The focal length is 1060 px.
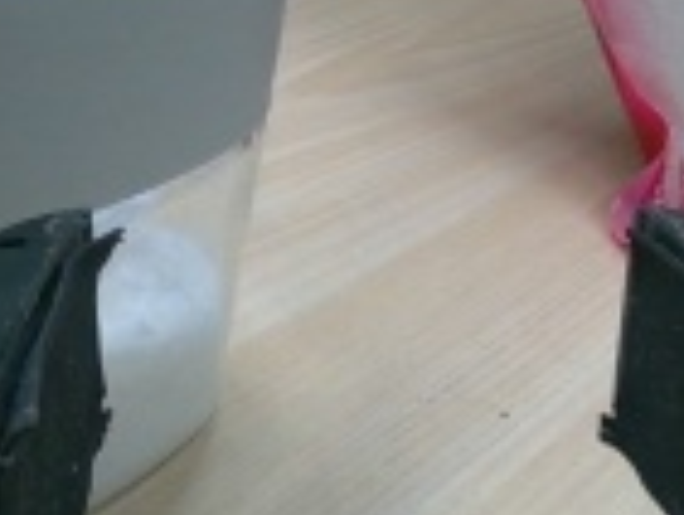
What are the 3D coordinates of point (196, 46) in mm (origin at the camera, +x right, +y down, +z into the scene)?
(-17, -25, 123)

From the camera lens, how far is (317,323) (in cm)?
22.2

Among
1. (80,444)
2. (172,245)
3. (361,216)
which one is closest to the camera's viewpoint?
(80,444)

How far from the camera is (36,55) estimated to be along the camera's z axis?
0.109 m

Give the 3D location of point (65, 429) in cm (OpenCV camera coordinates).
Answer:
(-2.3, 1.4, 8.7)

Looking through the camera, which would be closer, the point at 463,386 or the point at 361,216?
the point at 463,386

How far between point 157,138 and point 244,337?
0.303 ft

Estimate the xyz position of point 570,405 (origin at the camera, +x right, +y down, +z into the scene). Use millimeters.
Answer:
(46, 30, 219)

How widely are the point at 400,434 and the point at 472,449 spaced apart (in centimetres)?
1.4

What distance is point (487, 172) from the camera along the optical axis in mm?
280

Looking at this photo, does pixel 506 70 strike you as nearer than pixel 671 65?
No

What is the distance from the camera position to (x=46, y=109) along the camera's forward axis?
0.113m

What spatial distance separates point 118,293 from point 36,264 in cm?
5.8

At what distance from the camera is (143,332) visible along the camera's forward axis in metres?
0.155

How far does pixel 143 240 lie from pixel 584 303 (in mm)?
133

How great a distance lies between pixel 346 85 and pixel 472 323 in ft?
0.318

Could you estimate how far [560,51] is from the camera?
0.345 metres

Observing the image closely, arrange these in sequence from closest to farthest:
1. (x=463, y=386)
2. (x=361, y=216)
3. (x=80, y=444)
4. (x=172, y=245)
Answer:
1. (x=80, y=444)
2. (x=172, y=245)
3. (x=463, y=386)
4. (x=361, y=216)

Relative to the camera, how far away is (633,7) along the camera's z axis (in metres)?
0.256

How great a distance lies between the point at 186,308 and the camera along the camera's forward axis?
16.1cm

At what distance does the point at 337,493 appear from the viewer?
189mm

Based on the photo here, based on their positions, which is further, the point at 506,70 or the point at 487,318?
the point at 506,70

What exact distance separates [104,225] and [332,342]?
0.312ft
